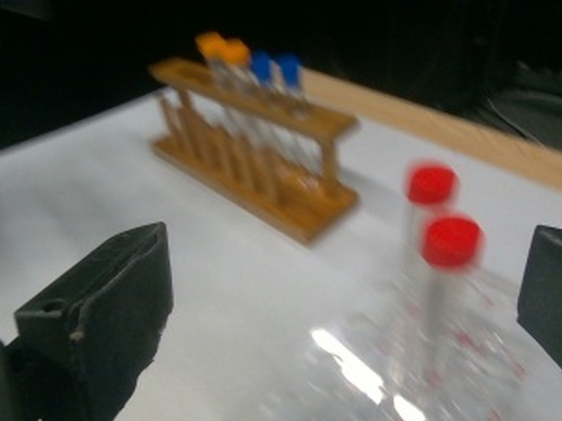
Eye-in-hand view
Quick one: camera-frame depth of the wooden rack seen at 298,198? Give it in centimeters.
34.4
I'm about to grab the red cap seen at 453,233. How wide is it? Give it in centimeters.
1.8
